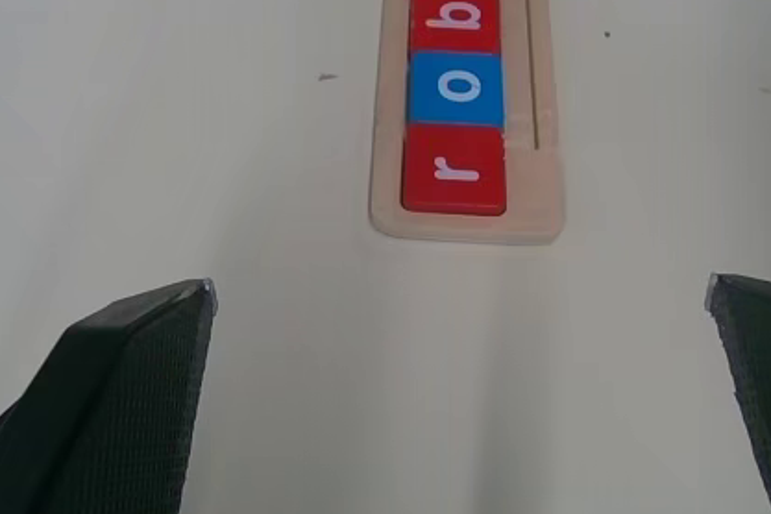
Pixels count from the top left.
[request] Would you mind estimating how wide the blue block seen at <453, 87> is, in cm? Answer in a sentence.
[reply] The estimated width of the blue block seen at <453, 87> is 3.1 centimeters.
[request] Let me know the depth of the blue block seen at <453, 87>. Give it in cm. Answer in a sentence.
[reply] Measured from the camera, the blue block seen at <453, 87> is 24.2 centimeters away.
